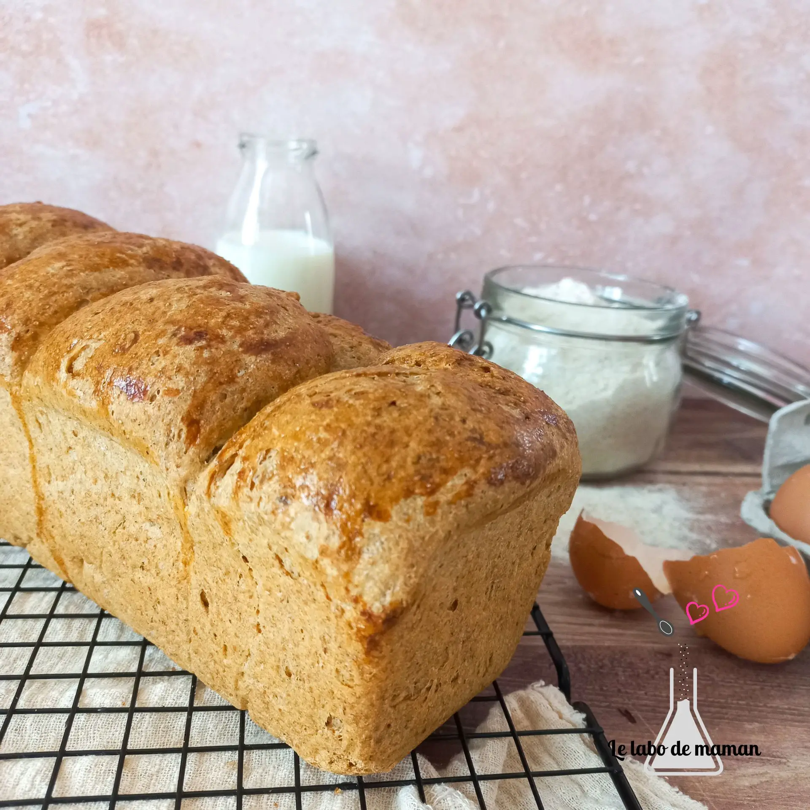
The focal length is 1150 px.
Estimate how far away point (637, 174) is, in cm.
70.1
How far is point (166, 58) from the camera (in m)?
0.666
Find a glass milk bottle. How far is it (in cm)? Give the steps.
Pixel: (281, 221)
Opposite edges: (258, 135), (307, 309)
Size in pixels = √((307 - 258)² + (309 - 135)²) = 181 px
Real size ≈ 9.9 cm
Distance = focal length × real size / size in pixels = 1150 × 9.9 / 181 = 62.9 cm
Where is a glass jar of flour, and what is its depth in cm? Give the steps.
Pixel: (587, 353)
Opposite edges: (487, 273), (670, 419)
Size in pixels = √((670 - 487)² + (419 - 273)²) = 234 px
Real size ≈ 12.6 cm
Distance = focal length × real size / size in pixels = 1150 × 12.6 / 234 = 61.9 cm
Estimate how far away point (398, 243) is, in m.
0.716
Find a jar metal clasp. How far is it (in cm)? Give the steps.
Pixel: (467, 334)
Opposite edges: (468, 290), (474, 354)
Size in pixels = √((474 - 468)² + (354 - 290)²) = 64 px
Real size ≈ 3.5 cm
Distance = focal length × real size / size in pixels = 1150 × 3.5 / 64 = 62.9 cm
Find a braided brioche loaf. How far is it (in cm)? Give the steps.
Pixel: (295, 505)
Opposite edges: (0, 346), (522, 618)
Size in pixels = √((522 - 0)² + (618 - 346)²) = 589 px
Real size ≈ 21.8 cm
Distance = focal length × real size / size in pixels = 1150 × 21.8 / 589 = 42.6 cm
